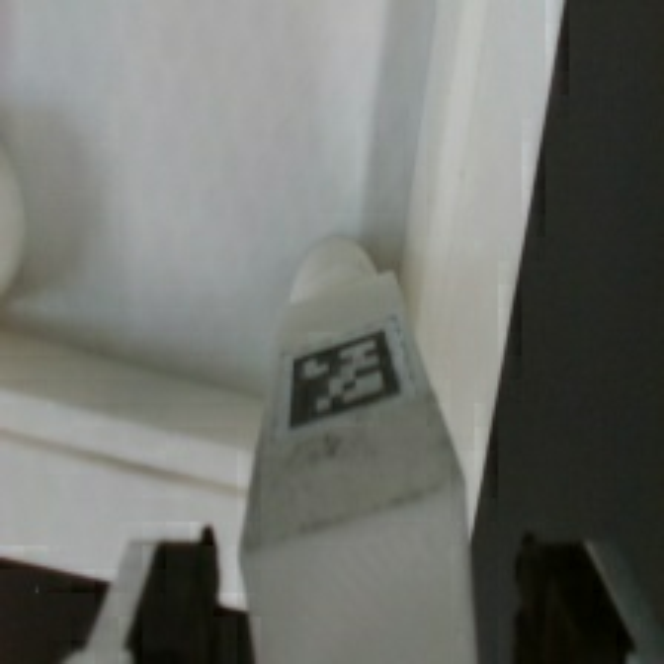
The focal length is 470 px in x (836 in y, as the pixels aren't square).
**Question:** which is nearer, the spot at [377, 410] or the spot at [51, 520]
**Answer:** That would be the spot at [377, 410].

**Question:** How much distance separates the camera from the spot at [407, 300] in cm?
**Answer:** Roughly 14.3 cm.

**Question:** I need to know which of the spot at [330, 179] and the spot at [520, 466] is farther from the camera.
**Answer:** I'd go with the spot at [520, 466].

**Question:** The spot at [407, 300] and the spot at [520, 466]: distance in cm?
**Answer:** About 6.6 cm.

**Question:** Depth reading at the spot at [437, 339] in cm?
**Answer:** About 13.3 cm.

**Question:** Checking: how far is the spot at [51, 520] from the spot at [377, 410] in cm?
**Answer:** About 10.2 cm, straight-line.

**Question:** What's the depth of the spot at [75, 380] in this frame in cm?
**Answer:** Roughly 13.6 cm from the viewpoint.

